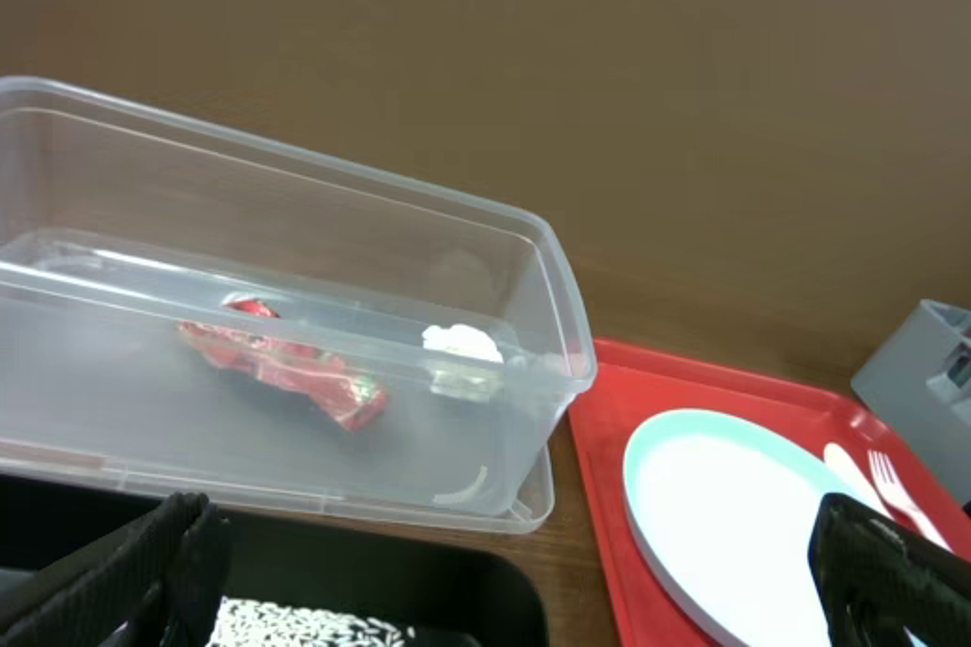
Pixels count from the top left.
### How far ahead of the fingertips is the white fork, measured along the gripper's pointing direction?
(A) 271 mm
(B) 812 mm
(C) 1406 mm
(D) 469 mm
(A)

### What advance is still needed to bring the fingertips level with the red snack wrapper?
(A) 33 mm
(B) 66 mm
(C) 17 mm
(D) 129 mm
(D)

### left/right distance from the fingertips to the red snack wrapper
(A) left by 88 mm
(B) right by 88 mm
(A)

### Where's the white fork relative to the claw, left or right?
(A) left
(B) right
(B)

